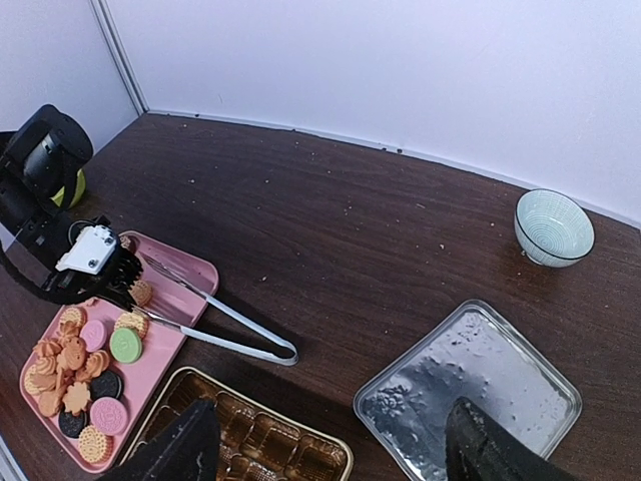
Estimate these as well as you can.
Should the hand be moved left or right to match up with the black cookie @ 107,385? Tell me briefly.
Left!
Current distance from fingertips to the tan cookie @ 94,445? Tell me briefly.
About 358 mm straight-line.
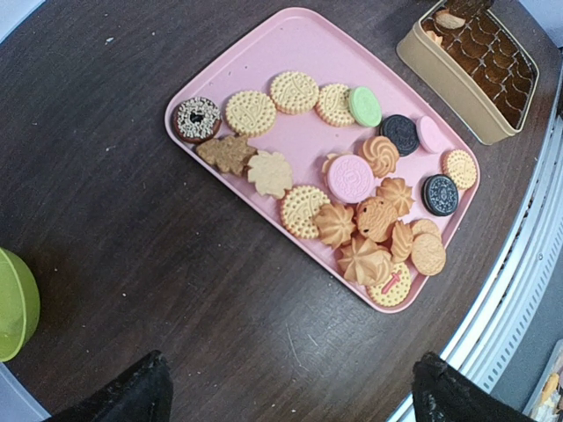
Should the hand be moved left or right to match up with the black cookie @ 398,127? Tell me briefly.
Right!
Current distance from fingertips to the pink tray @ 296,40? Tell me briefly.
About 322 mm straight-line.
